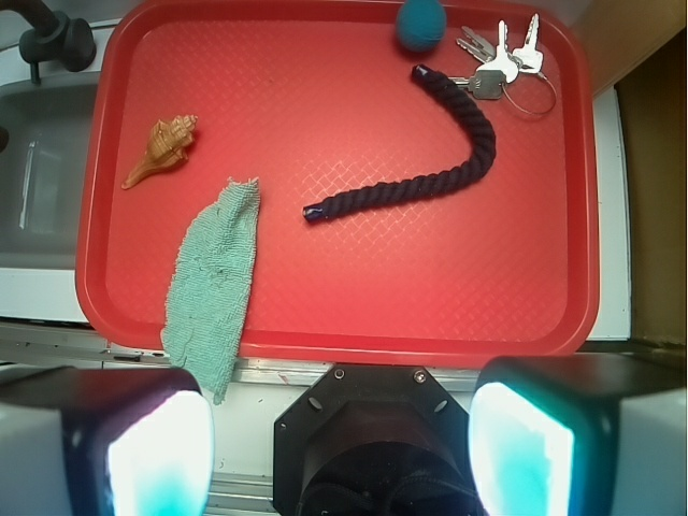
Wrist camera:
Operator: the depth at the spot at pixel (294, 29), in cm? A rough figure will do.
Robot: about 30 cm
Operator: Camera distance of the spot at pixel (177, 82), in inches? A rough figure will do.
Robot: about 12 in
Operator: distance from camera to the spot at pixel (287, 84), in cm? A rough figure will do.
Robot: about 30 cm
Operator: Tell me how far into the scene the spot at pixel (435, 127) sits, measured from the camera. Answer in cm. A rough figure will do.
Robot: about 29 cm
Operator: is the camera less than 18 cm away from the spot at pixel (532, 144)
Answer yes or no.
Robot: no
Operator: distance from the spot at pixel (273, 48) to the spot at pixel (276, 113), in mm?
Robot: about 61 mm
